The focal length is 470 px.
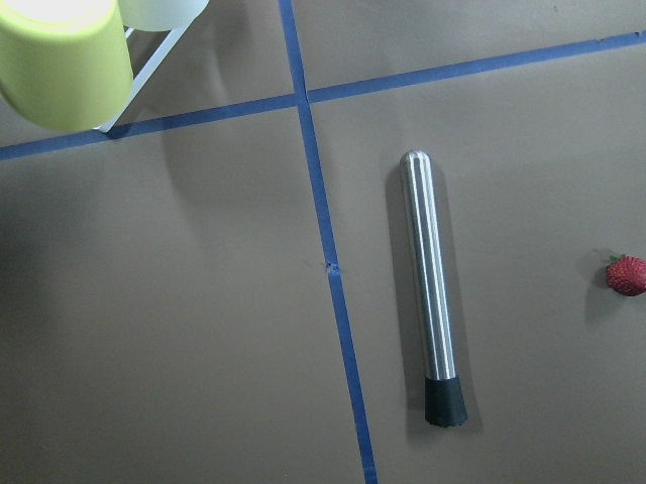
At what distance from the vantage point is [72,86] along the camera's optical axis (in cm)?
24.1

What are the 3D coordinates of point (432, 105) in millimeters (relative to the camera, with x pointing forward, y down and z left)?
(364, -108, -84)

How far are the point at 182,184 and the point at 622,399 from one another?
0.391 meters

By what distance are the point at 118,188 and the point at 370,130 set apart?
7.92 inches

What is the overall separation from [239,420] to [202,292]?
4.22 inches

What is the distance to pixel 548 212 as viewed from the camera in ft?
1.209

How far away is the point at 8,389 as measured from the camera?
37.3 cm

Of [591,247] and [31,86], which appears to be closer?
[31,86]

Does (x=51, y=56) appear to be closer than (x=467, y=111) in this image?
Yes

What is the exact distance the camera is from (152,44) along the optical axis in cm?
35.7

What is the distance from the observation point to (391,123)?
364 millimetres

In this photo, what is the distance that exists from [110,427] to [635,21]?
0.522 meters

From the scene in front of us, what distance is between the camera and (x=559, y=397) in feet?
1.236

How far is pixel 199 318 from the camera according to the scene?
37.1 centimetres

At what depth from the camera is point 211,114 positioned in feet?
1.191

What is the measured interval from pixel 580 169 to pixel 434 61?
0.468 ft

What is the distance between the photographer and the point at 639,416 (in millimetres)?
378

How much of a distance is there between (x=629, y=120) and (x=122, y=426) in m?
0.468

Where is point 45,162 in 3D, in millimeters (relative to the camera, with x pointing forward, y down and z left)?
(364, -64, 216)

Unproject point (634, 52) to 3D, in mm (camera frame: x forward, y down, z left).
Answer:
(362, -149, -242)

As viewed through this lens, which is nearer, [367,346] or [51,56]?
[51,56]
